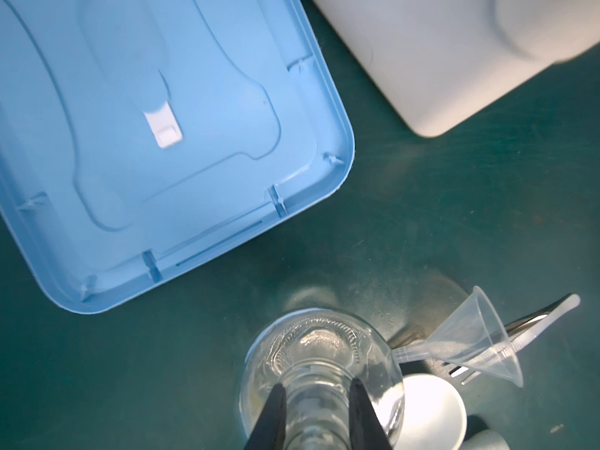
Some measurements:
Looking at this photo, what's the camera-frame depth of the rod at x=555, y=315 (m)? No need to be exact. 0.19 meters.
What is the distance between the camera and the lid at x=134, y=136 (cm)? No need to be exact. 20 centimeters.
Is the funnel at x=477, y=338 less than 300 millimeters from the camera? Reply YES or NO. YES.
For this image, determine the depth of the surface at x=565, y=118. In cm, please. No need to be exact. 19 centimeters.
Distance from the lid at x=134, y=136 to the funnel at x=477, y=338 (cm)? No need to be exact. 27 centimeters.
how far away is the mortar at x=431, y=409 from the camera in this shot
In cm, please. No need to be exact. 17 centimeters.
